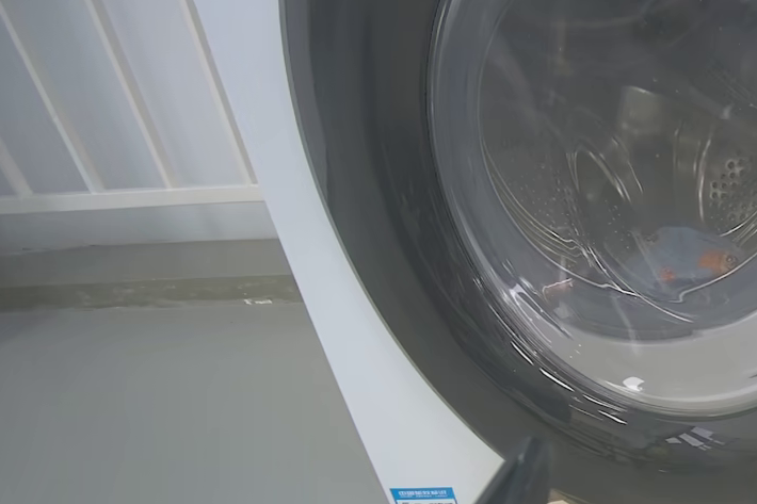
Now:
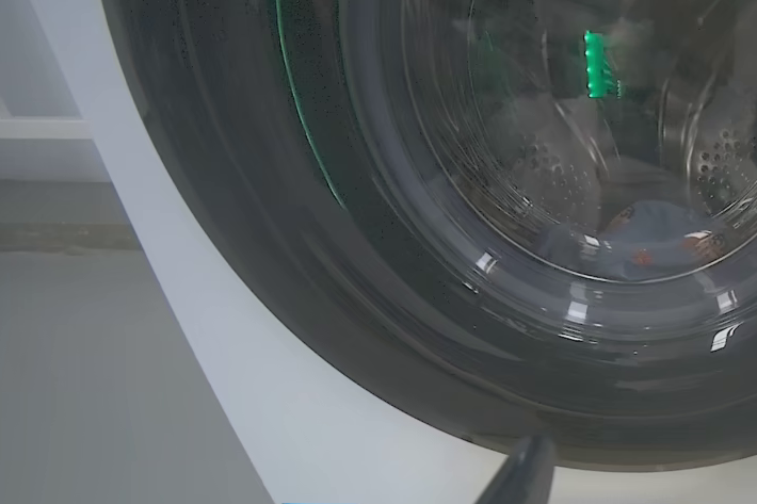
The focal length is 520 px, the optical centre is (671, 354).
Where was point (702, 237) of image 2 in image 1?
[715, 254]
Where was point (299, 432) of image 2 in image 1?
[406, 426]
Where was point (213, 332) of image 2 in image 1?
[347, 350]
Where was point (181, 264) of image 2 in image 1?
[327, 300]
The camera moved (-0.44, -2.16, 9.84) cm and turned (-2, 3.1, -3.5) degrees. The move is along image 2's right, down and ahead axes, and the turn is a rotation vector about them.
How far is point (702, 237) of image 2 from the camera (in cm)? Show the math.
In image 1: (715, 254)
Lens distortion: small
Without the rotation = (715, 254) rotated by (2, -3.1, 3.5) degrees = (694, 237)
Shift in x = 694 - 702 = -8 px, too small to triangulate
Estimated depth ≈ 34.9 cm
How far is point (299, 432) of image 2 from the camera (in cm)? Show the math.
In image 1: (406, 426)
Lens distortion: too large to triangulate
Estimated depth ≈ 37.3 cm
